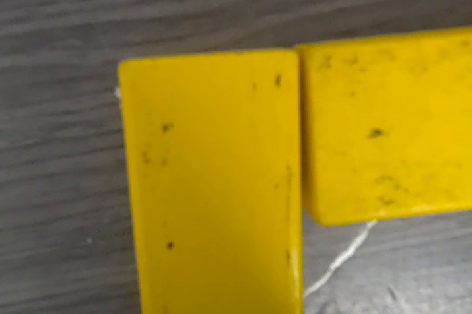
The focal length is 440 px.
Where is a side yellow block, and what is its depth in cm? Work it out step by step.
Location: (216, 200)
Opposite edges: (141, 300), (301, 290)
Size in the image = sqrt((301 - 141)^2 + (300 - 290)^2) = 160 px
Real size ≈ 2.6 cm
Distance from the camera = focal length * real size / size in the image = 440 * 2.6 / 160 = 7.2 cm
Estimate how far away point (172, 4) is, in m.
0.08
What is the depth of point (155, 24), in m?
0.08
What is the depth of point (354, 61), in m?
0.07
